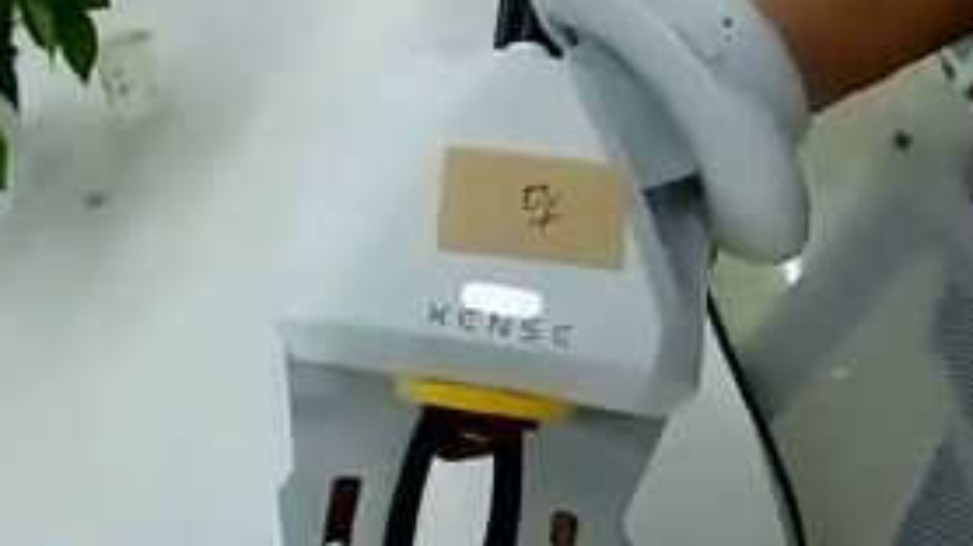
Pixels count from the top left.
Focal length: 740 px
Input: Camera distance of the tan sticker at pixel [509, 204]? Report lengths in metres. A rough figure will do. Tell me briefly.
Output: The depth of the tan sticker at pixel [509, 204] is 0.10 m.
